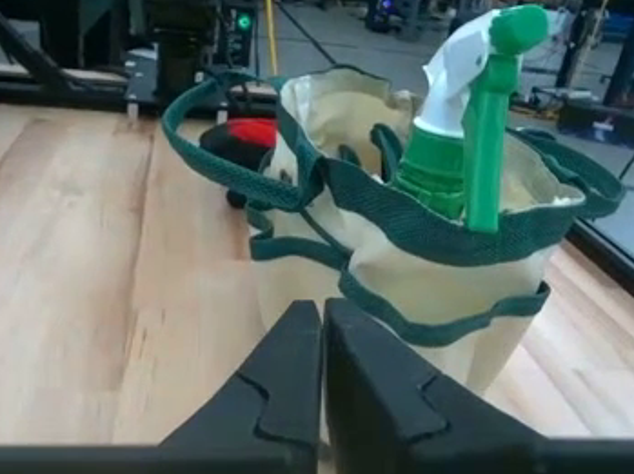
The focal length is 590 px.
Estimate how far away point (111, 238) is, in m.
0.448
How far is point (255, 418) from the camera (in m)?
0.062
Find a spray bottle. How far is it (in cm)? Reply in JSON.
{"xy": [449, 164], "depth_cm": 23.9}
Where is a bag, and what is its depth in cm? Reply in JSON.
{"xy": [349, 240], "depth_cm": 24.8}
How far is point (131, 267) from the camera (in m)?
0.416
